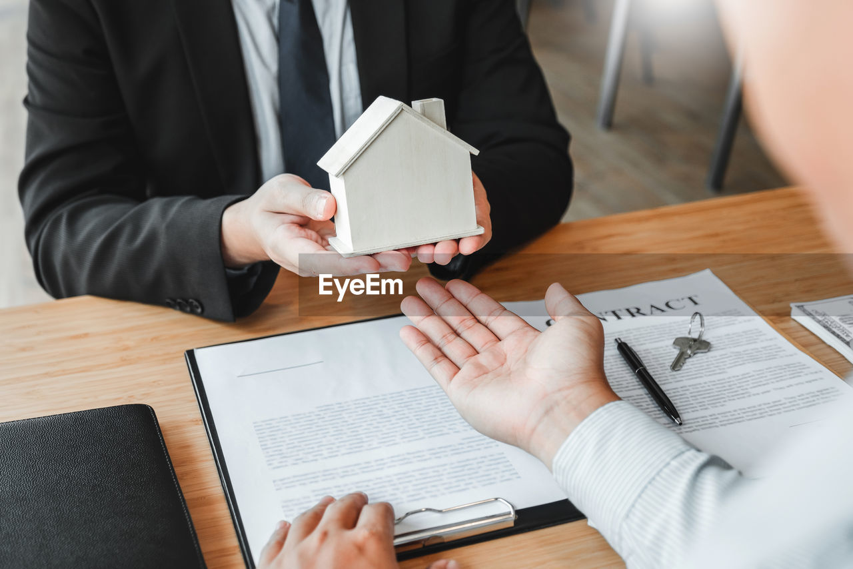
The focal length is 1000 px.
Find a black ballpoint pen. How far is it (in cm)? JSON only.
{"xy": [648, 380], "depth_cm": 88.9}
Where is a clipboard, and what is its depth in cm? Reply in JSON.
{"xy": [402, 540], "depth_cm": 74.2}
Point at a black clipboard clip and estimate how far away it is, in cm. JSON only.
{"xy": [454, 527], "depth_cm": 75.3}
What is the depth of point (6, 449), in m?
0.795
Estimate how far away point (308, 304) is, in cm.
103.5
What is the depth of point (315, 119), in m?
1.167
